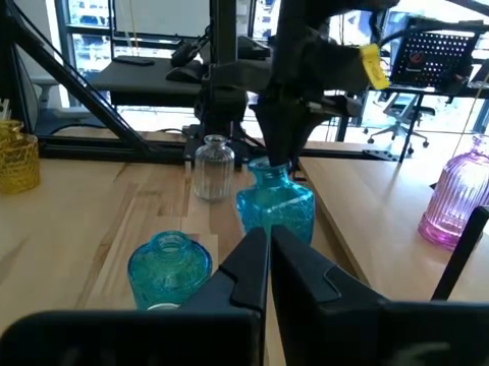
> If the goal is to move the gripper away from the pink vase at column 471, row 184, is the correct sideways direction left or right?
left
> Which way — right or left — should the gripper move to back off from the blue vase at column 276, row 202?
left
